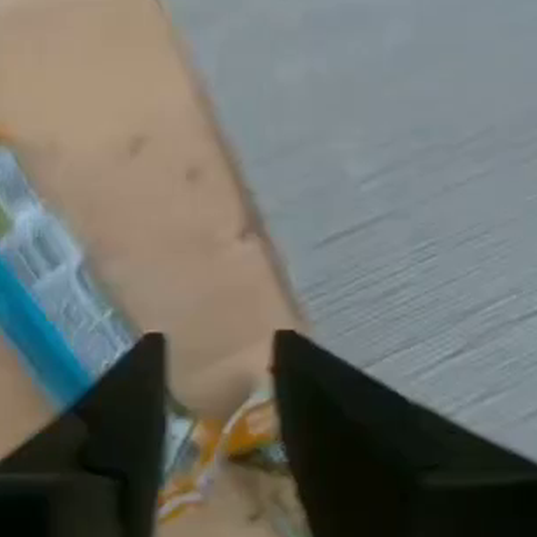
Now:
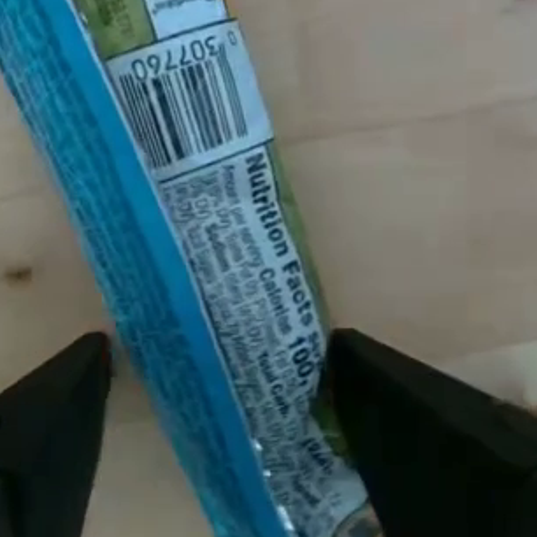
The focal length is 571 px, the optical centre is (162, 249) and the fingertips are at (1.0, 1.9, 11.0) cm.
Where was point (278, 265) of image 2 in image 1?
[103, 319]
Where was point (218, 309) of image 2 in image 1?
[78, 346]
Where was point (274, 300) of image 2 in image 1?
[105, 335]
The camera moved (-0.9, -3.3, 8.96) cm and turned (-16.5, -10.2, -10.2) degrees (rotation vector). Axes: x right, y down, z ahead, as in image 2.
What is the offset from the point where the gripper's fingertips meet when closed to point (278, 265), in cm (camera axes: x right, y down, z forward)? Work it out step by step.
Match in image 1: (103, 319)
Lens distortion: small
With the camera's turn undone = (103, 319) rotated by (16.5, 10.2, 10.2) degrees = (208, 151)
Disparity in y = 151 - 265 = -114 px
Pixels from centre = 151 - 249 = -98 px
Depth = (focal length * move down - pixels from centre * move ahead) / disparity = (571 * (-3.3) - (-98) * 8.96) / (-114) = (-1884.3 - (-878.08)) / (-114) = -1006.22 / (-114) = 8.8 cm
Right of the camera = (x - centre x) * depth / focal length = (278 - 162) * 8.8 / 571 = 1.8 cm
Down from the camera = (y - centre y) * depth / focal length = (265 - 249) * 8.8 / 571 = 0.2 cm
From the fingertips = (right, down, depth) - fingertips = (1.8, 0.2, 8.8) - (1.0, 1.9, 11.0) = (0.8, -1.7, -2.2) cm
Between the fingers? no
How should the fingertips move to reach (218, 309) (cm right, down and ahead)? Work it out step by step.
Match in image 1: (78, 346)
Lens distortion: small
With the camera's turn undone = (78, 346) rotated by (16.5, 10.2, 10.2) degrees = (180, 173)
Disparity in y = 173 - 309 = -136 px
Pixels from centre = 173 - 249 = -76 px
Depth = (focal length * move down - pixels from centre * move ahead) / disparity = (571 * (-3.3) - (-76) * 8.96) / (-136) = (-1884.3 - (-680.96)) / (-136) = -1203.34 / (-136) = 8.8 cm
Right of the camera = (x - centre x) * depth / focal length = (218 - 162) * 8.8 / 571 = 0.9 cm
Down from the camera = (y - centre y) * depth / focal length = (309 - 249) * 8.8 / 571 = 0.9 cm
From the fingertips = (right, down, depth) - fingertips = (0.9, 0.9, 8.8) - (1.0, 1.9, 11.0) = (-0.1, -1.0, -2.2) cm
Between the fingers? maybe
